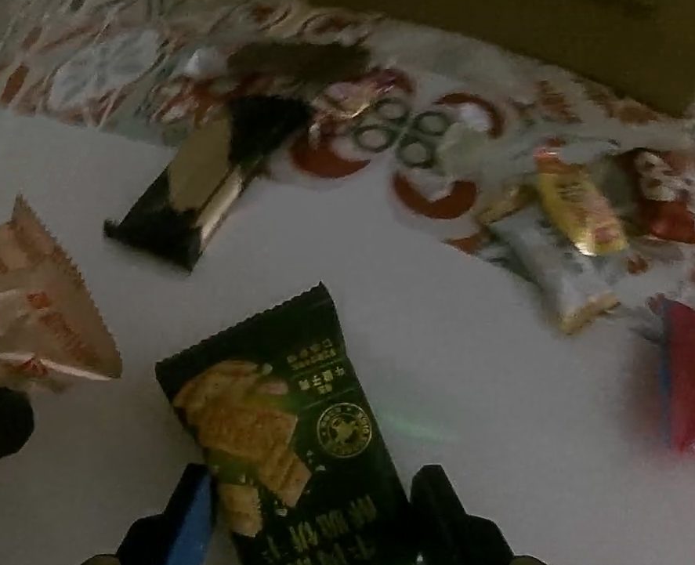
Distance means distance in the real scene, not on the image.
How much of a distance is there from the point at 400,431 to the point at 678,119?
23.9 cm

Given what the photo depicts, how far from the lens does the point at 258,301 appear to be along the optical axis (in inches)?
6.20

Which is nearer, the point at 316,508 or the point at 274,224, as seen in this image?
the point at 316,508

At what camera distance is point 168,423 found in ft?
0.447

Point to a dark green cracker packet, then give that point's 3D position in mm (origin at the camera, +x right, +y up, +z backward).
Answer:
(284, 433), at (-15, -36, -112)

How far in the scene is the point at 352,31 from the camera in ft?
0.793

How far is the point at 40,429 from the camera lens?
134 mm

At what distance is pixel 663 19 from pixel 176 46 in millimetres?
257

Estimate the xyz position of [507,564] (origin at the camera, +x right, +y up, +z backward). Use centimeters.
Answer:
(3.0, -4.9, -7.2)

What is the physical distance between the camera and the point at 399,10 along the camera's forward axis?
0.242 m

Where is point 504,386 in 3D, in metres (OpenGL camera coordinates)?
(0.049, -0.031, -0.143)

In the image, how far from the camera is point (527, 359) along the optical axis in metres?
0.147

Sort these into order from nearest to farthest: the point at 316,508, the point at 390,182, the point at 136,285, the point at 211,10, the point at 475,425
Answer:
the point at 316,508
the point at 475,425
the point at 136,285
the point at 390,182
the point at 211,10

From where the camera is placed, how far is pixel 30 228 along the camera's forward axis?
0.111m

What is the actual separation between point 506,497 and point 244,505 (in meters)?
0.075

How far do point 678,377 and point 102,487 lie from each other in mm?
185

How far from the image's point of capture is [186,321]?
15.4cm

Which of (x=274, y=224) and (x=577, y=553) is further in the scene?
(x=274, y=224)
